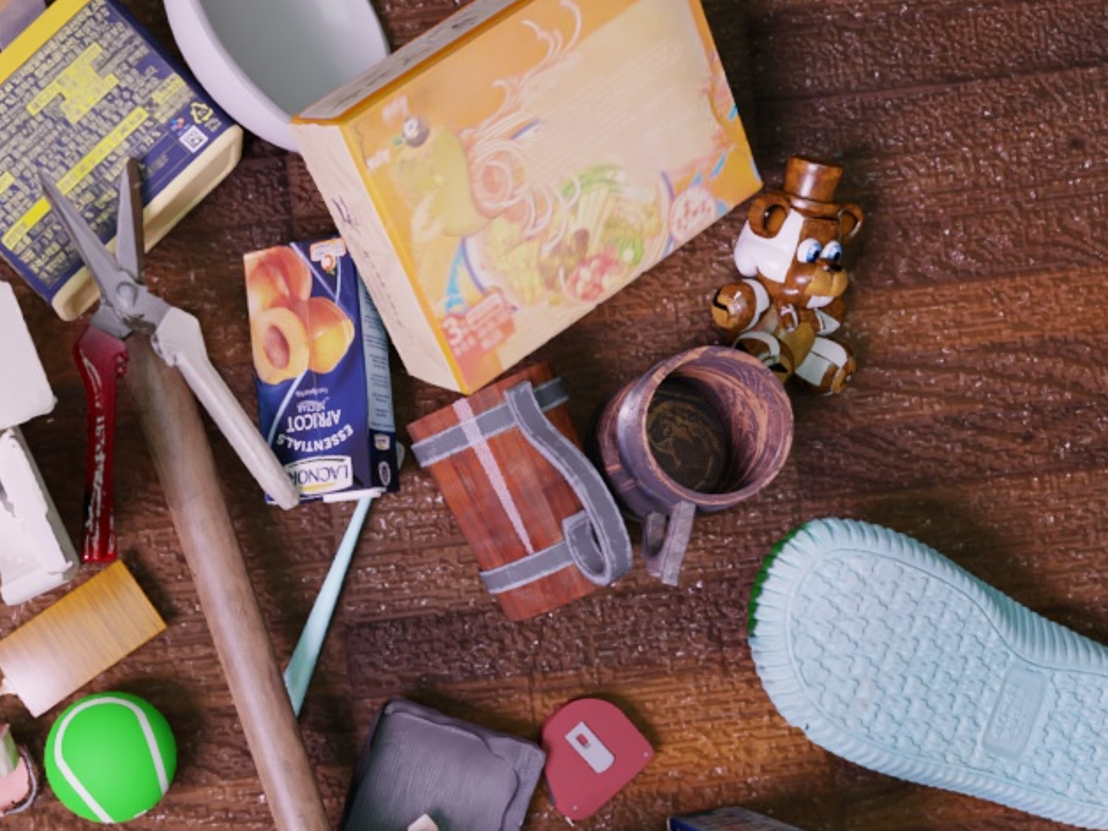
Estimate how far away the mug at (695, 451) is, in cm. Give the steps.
Endpoints: (785, 392), (642, 549)
True size ≈ 10.5 cm
Apparent size = √((785 - 642)² + (549 - 392)²) = 212 px
Focal length ≈ 1620 px
Distance = focal length × true size / apparent size = 1620 × 10.5 / 212 = 80.2 cm
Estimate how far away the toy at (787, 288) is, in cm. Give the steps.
Endpoints: (794, 156), (782, 381)
True size ≈ 11.5 cm
Apparent size = √((794 - 782)² + (381 - 156)²) = 225 px
Distance = focal length × true size / apparent size = 1620 × 11.5 / 225 = 82.8 cm
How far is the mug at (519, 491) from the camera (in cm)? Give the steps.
Endpoints: (476, 392), (570, 602)
True size ≈ 11.3 cm
Apparent size = √((570 - 476)² + (602 - 392)²) = 230 px
Distance = focal length × true size / apparent size = 1620 × 11.3 / 230 = 79.6 cm
